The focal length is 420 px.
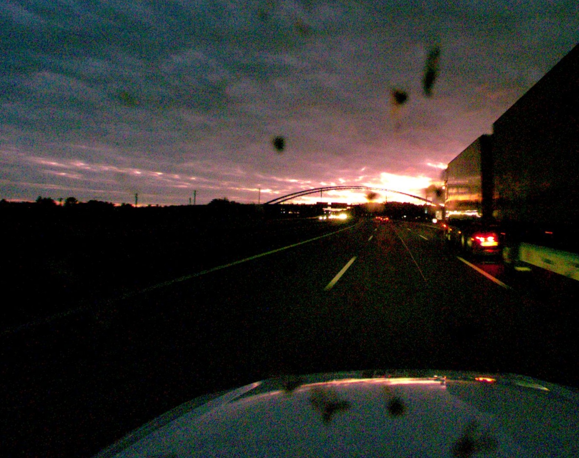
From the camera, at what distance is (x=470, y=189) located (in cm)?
1330

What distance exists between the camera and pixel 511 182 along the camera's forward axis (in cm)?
860

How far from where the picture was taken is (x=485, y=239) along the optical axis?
11373 mm

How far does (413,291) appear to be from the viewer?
798 centimetres

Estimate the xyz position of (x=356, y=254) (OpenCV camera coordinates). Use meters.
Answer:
(2.59, 1.01, 16.49)

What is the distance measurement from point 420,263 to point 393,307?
248 inches

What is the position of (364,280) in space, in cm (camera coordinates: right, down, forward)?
(173, 120, 968)

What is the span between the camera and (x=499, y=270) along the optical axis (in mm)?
10096

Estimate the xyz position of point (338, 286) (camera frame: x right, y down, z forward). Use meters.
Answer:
(1.04, 1.24, 9.06)

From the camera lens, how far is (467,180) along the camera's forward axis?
1393 centimetres

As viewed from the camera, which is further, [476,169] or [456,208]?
[456,208]

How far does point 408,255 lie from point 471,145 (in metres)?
4.70

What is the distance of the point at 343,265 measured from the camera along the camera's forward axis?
41.9 feet

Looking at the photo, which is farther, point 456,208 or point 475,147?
point 456,208

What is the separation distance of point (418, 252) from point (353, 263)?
4495 mm

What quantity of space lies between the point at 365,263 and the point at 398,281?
3.79 m

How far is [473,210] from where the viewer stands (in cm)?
1314

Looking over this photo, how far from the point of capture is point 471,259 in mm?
12868

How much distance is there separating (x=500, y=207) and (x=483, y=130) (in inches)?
89.7

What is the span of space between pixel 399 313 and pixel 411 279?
10.9 ft
